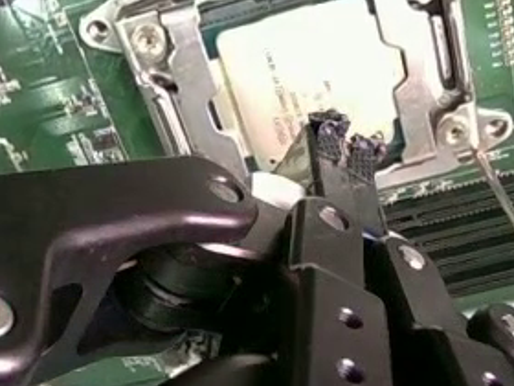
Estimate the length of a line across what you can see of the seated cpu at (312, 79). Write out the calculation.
True span ≈ 4.4 cm
Edges: (232, 100), (400, 58)
Apparent span = √((400 - 232)² + (100 - 58)²) = 173 px
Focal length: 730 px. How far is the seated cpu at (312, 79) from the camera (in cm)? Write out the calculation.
Depth = focal length · true span / apparent span = 730 · 4.4 / 173 = 18.6 cm
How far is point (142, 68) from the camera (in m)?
0.185
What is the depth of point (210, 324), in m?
0.115
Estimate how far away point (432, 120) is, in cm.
19.5
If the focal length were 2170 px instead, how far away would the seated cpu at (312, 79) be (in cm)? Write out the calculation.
Depth = focal length · true span / apparent span = 2170 · 4.4 / 173 = 55.2 cm
